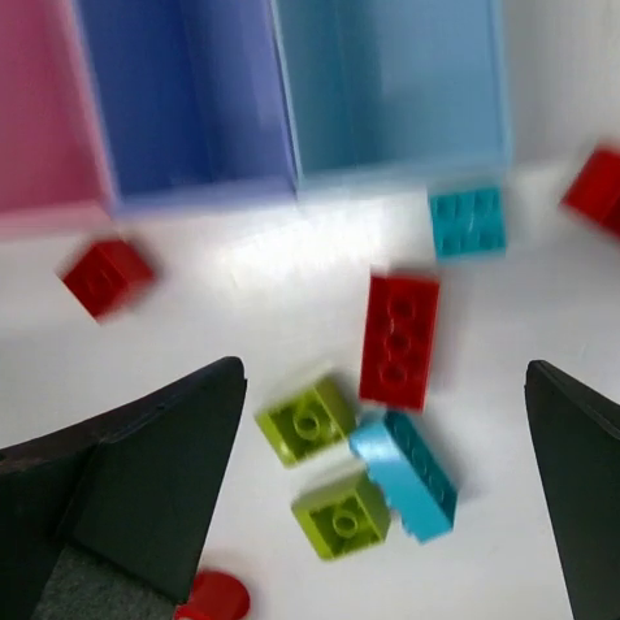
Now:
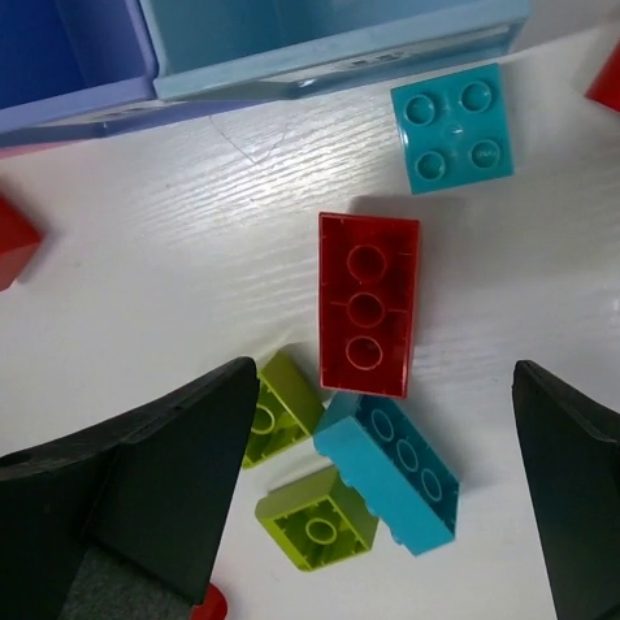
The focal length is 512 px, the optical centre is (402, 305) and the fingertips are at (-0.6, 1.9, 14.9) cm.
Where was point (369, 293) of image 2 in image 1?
[400, 331]
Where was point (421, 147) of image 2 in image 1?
[445, 232]
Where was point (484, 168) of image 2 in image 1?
[487, 248]
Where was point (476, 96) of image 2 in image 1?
[484, 201]
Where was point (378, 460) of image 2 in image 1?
[400, 462]
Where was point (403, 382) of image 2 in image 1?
[421, 400]
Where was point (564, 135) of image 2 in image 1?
[542, 228]
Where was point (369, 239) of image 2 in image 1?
[404, 293]
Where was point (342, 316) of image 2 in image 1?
[380, 347]
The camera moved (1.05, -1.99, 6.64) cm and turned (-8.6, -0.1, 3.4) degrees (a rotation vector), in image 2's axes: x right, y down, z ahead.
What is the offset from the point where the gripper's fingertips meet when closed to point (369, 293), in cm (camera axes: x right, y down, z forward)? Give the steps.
Same point in image 1: (400, 331)
Lens distortion: small
Without the rotation = (400, 331) rotated by (8.6, 0.1, -3.4) degrees = (400, 254)
Disparity in y = 254 - 293 = -39 px
Pixels from centre = 254 - 305 = -51 px
Depth = (focal length * move down - pixels from centre * move ahead) / disparity = (512 * (-1.99) - (-51) * 6.64) / (-39) = (-1018.88 - (-338.64)) / (-39) = -680.24 / (-39) = 17.4 cm
Right of the camera = (x - centre x) * depth / focal length = (369 - 402) * 17.4 / 512 = -1.1 cm
Down from the camera = (y - centre y) * depth / focal length = (293 - 305) * 17.4 / 512 = -0.4 cm
Offset = (right, down, depth) - fingertips = (-1.1, -0.4, 17.4) - (-0.6, 1.9, 14.9) = (-0.5, -2.3, 2.5) cm
Is that point where the fingertips would close? no
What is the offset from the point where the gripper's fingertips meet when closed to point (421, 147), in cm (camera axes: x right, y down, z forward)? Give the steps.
Same point in image 1: (445, 232)
Lens distortion: small
Without the rotation = (445, 232) rotated by (8.6, 0.1, -3.4) degrees = (440, 149)
Disparity in x = 440 - 421 = 19 px
Pixels from centre = 440 - 402 = 38 px
Depth = (focal length * move right - pixels from centre * move ahead) / disparity = (512 * 1.05 - 38 * 6.64) / 19 = (537.6 - 252.32) / 19 = 285.28 / 19 = 15.0 cm
Right of the camera = (x - centre x) * depth / focal length = (421 - 402) * 15.0 / 512 = 0.6 cm
Down from the camera = (y - centre y) * depth / focal length = (147 - 305) * 15.0 / 512 = -4.6 cm
Offset = (right, down, depth) - fingertips = (0.6, -4.6, 15.0) - (-0.6, 1.9, 14.9) = (1.2, -6.5, 0.1) cm
Is that point where the fingertips would close? no
